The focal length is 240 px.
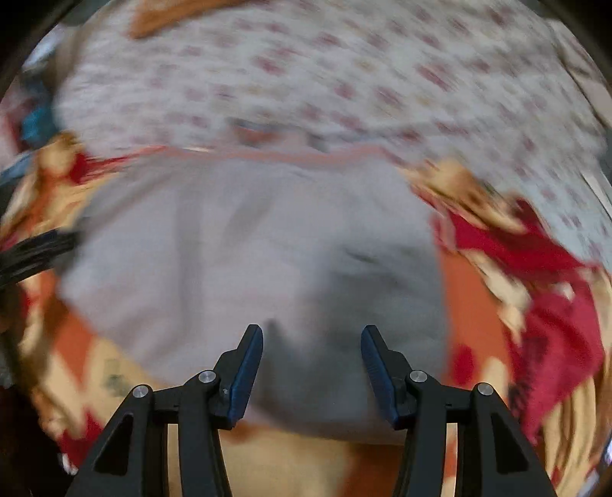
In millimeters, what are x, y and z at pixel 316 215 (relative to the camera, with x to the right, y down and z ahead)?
(7, -44, 186)

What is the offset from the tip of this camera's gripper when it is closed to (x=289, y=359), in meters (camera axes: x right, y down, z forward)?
(-0.012, 0.017, 0.004)

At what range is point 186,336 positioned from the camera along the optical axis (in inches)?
5.70

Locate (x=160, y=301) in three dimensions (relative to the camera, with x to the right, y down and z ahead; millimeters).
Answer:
(-113, 24, 154)

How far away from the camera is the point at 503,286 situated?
189 mm

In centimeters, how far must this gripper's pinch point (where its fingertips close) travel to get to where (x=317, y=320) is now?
1.6

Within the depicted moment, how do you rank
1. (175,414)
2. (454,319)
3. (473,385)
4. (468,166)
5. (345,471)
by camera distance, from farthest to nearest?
(468,166) → (454,319) → (473,385) → (345,471) → (175,414)

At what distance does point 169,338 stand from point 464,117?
44.0 cm

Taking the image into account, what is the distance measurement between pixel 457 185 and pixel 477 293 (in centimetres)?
14.1

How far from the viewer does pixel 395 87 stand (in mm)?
248

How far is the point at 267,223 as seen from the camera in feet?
0.603

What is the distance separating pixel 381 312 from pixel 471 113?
33.9 centimetres

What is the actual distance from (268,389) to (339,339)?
2.06 inches

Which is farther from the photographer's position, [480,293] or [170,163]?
[170,163]

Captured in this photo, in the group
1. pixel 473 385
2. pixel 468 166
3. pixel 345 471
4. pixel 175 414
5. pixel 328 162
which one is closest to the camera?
pixel 175 414

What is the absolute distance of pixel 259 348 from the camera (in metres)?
0.110

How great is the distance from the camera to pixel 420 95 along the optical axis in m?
0.243

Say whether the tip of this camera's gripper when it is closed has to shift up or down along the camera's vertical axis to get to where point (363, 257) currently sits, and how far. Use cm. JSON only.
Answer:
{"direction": "up", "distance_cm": 4.5}

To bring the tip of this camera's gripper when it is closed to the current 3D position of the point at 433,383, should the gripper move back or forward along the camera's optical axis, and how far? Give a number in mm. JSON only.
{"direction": "back", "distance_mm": 61}

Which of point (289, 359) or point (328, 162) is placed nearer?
point (289, 359)

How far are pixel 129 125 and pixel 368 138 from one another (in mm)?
508

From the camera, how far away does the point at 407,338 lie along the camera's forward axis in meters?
0.129

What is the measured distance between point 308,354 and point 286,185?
0.494 feet

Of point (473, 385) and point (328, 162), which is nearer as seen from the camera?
point (473, 385)

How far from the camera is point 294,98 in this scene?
28.2 centimetres

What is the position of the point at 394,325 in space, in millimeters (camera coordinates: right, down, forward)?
(53, 34, 135)

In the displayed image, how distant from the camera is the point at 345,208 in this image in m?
0.188
